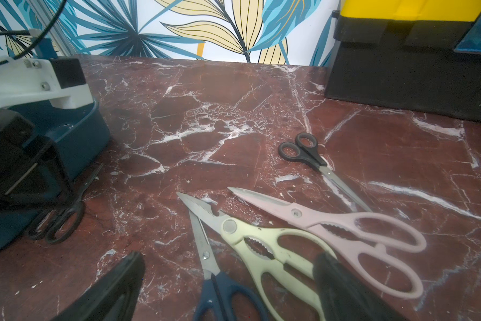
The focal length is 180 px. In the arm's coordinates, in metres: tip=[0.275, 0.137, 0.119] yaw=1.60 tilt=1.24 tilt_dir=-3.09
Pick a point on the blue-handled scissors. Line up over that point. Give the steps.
Blue-handled scissors: at (220, 288)
Going straight down, the gripper lands at: (235, 299)
Error right in the image: about -0.014 m
Error up in the image: about 0.007 m
Image right, in the arm's axes = (cos(yaw), sin(yaw)) = (cos(1.60), sin(1.60)) = (-0.029, 1.000)
Image up, in the arm's axes = (-sin(yaw), cos(yaw)) = (-1.000, -0.029)
Move = error right * image right + error up * image up = -0.014 * (-0.029, 1.000) + 0.007 * (-1.000, -0.029) = (-0.007, -0.014) m
Target = tip + move = (0.275, 0.137) + (-0.007, -0.014) = (0.268, 0.123) m
Distance to move = sqrt((-0.007)^2 + (-0.014)^2) = 0.016 m
Lined up already (within 0.02 m)? 0.016 < 0.02, so yes
